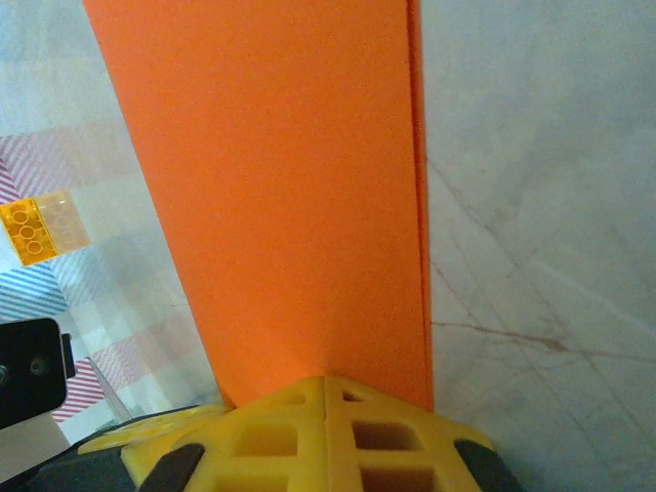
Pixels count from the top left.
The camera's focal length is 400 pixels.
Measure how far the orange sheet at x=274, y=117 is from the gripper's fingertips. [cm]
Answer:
6.4 centimetres.
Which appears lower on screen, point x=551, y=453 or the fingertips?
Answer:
Point x=551, y=453.
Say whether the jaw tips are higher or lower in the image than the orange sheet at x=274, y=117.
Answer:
Lower.
